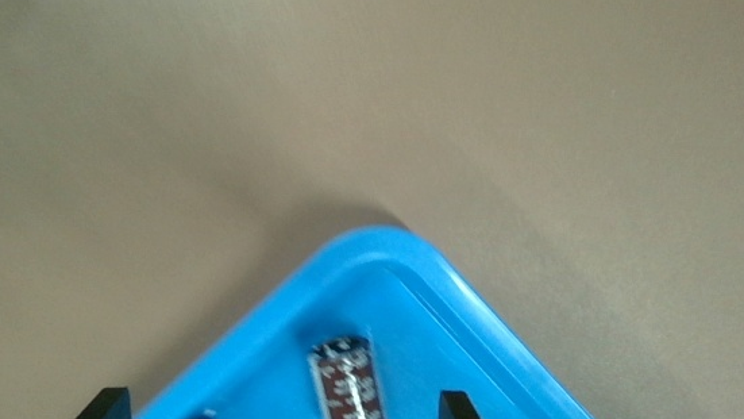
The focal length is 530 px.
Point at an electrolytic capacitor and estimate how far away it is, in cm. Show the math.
Pixel: (342, 362)
Edge pixels: (319, 401), (378, 387)
Span in the image = sqrt((378 - 319)^2 + (401 - 387)^2) = 61 px
Physical span ≈ 2.7 cm
Distance = focal length * physical span / span in the image = 530 * 2.7 / 61 = 23.5 cm
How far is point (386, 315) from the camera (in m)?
0.259
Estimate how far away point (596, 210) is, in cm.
24.7
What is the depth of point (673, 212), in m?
0.245
